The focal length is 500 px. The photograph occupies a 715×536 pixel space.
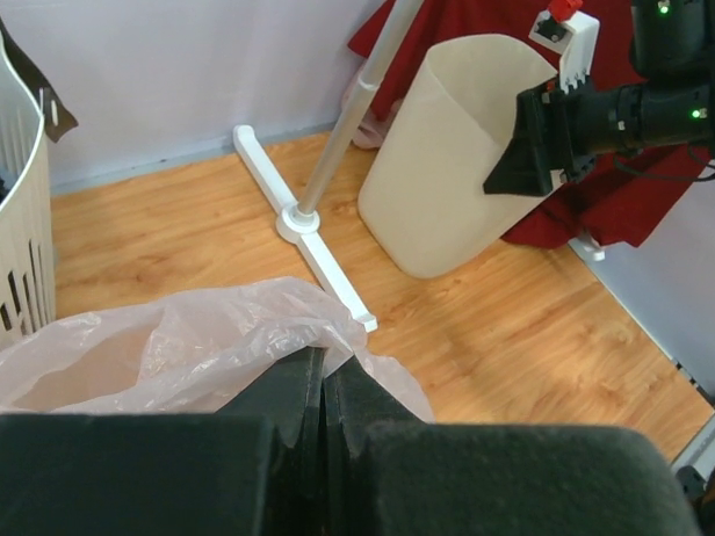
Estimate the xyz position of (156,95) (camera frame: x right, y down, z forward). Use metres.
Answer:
(-0.257, -0.220, 0.623)

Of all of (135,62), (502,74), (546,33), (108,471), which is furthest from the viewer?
(502,74)

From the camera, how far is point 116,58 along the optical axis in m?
0.550

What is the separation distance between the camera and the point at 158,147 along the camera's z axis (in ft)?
2.279

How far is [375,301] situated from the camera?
69.9 cm

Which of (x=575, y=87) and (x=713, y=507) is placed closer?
(x=575, y=87)

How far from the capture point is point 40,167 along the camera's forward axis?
306mm

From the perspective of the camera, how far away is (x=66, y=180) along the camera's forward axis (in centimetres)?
63.2

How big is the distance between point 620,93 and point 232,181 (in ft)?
1.637

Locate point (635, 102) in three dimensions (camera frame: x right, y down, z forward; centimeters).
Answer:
(23.0, -13.7, 42.9)

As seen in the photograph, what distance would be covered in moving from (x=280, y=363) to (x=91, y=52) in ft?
1.838

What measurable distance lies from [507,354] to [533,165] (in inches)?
12.94

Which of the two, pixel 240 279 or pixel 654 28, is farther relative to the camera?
pixel 240 279

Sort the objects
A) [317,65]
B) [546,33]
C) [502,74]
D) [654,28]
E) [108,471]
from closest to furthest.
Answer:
[108,471] < [654,28] < [546,33] < [502,74] < [317,65]

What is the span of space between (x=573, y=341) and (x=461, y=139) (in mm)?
409

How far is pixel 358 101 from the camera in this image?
21.06 inches

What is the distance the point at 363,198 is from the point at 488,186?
0.763 feet

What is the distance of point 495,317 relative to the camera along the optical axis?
0.758 m

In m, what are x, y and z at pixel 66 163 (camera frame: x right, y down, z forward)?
(-0.373, -0.135, 0.617)

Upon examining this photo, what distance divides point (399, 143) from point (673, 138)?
0.979 feet

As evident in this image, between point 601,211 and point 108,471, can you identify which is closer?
point 108,471

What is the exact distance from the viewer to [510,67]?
68.5 centimetres

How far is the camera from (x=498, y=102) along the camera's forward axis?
71.9 centimetres
